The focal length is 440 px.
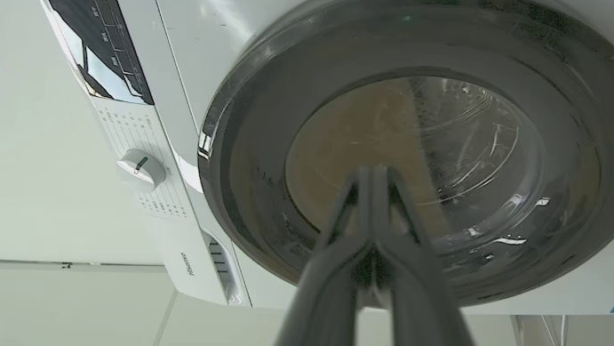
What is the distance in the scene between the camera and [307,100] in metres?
0.42

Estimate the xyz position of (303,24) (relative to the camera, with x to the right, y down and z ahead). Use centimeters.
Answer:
(-0.3, -11.8, 35.0)

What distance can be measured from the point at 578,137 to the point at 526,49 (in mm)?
120

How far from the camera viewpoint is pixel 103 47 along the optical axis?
466 mm

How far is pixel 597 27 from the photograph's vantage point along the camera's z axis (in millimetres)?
364

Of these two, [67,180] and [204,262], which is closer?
[204,262]

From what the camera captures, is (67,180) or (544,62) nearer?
(544,62)

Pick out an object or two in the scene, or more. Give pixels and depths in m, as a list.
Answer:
- door [584, 105]: 0.364 m

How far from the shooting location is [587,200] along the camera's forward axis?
0.45 m

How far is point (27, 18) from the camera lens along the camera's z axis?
1.13 m

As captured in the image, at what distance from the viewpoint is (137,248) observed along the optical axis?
1710mm

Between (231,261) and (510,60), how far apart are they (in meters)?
0.49

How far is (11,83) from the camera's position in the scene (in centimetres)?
128.4

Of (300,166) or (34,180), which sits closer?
(300,166)

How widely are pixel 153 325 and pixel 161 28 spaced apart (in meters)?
1.27

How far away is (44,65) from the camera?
1.22 meters

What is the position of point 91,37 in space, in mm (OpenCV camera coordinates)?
(-214, -135, 463)

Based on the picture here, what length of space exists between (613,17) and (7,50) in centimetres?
135.9
